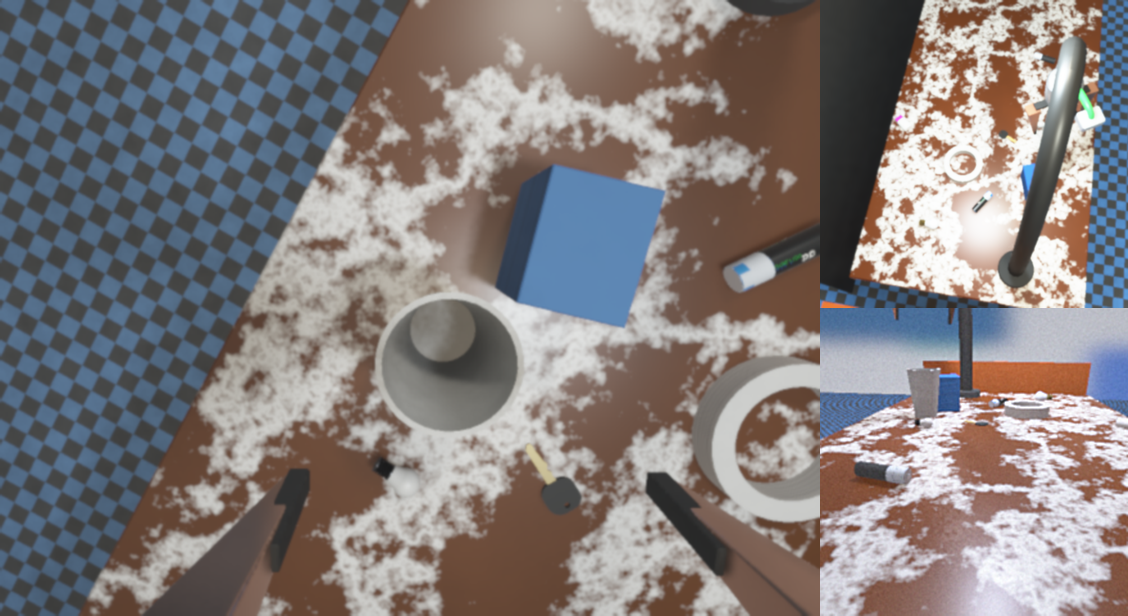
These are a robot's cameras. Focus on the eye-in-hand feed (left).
What advance is still needed to bring the fingertips level with the battery @ (775, 259) (meters)? A rough figure will do. Tell me briefly. -> Around 0.17 m forward.
how much do we shift the wrist sideways to center the fingers on the roll of tape @ (724, 423)
Use meters. A rough figure will do. Tell me briefly. -> Maybe 0.18 m to the right.
From fingertips to the box @ (578, 243), what's the distance (meters)? A rough figure will do. Tell me briefly. -> I'd put it at 0.14 m.
The battery @ (775, 259) is on the left or the right of the end effector? Tell me briefly. -> My answer: right.
